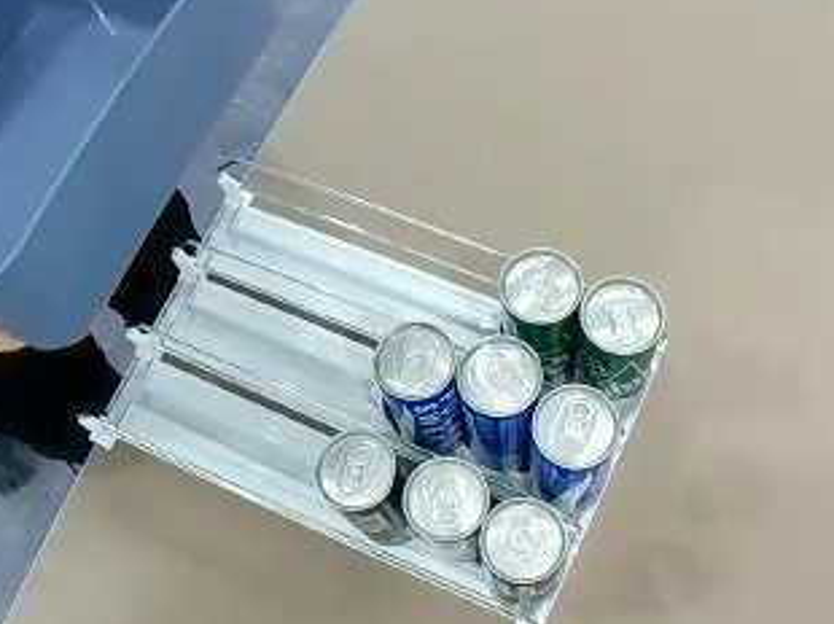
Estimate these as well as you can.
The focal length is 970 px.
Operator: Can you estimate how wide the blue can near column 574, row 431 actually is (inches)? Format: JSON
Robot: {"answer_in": 1.8}
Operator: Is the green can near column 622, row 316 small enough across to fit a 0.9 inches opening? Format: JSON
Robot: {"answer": false}
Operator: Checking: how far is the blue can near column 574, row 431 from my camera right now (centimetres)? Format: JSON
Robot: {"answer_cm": 55.6}
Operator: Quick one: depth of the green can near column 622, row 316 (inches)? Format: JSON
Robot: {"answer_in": 22.5}
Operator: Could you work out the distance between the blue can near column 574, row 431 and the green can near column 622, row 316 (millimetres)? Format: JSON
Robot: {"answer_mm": 80}
